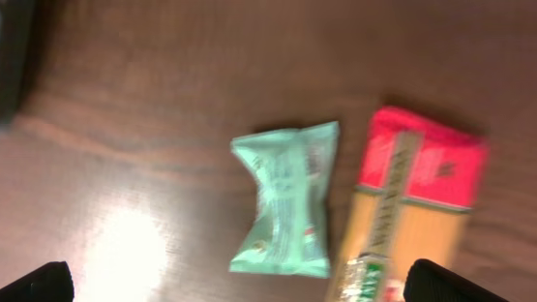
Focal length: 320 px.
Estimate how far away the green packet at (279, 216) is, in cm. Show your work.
Actual span ≈ 12.2 cm
Opposite edges: (276, 273), (285, 128)
Span in pixels = √((285 − 276)² + (273 − 128)²) = 145 px
Depth = focal length × actual span ÷ span in pixels = 320 × 12.2 ÷ 145 = 26.9 cm
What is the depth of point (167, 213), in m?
0.299
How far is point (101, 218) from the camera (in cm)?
30.7
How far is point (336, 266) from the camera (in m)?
0.289
